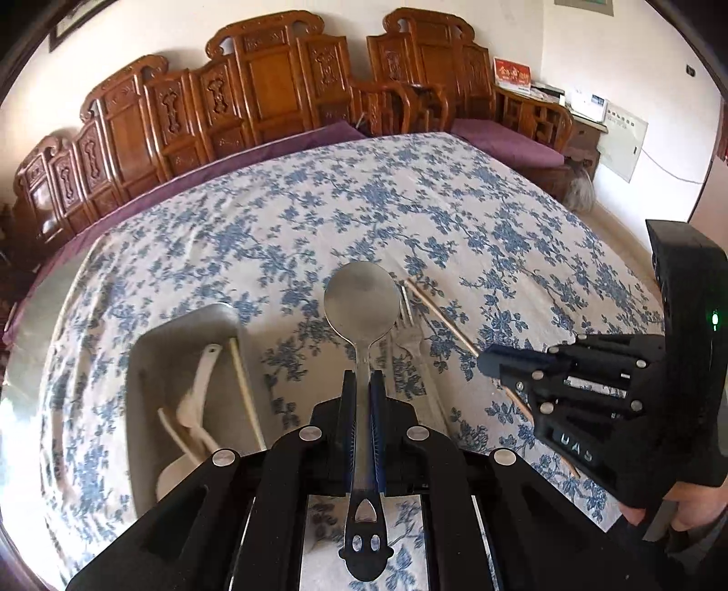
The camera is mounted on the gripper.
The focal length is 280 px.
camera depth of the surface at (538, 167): 0.824 m.
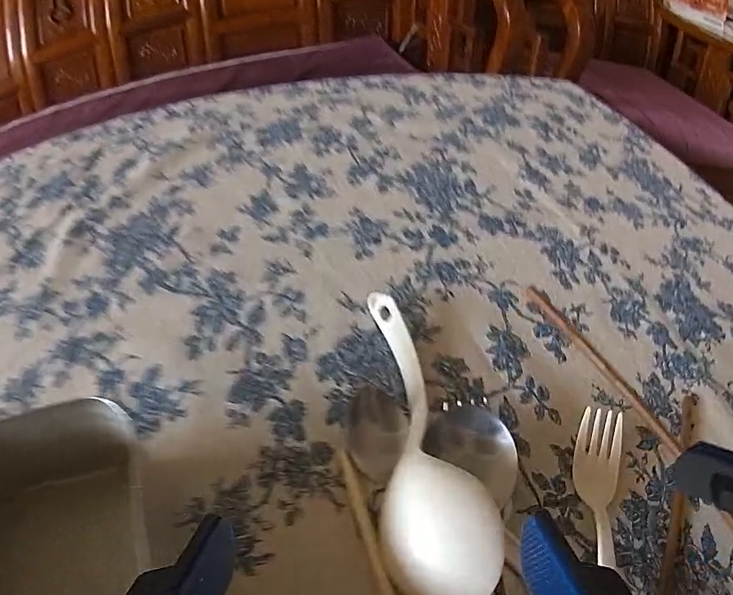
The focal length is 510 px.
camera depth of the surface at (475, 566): 0.149 m.
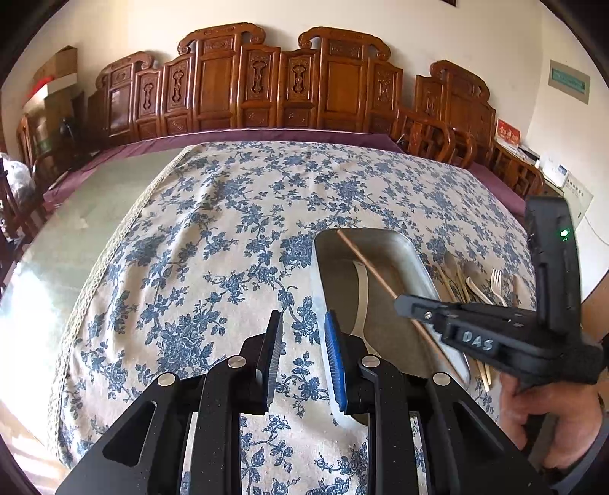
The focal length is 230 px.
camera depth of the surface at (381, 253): 0.294 m.
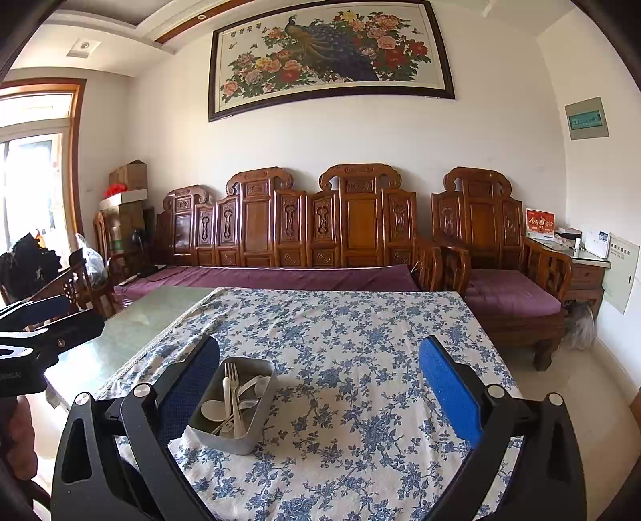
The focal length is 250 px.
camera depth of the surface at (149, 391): 0.064 m.
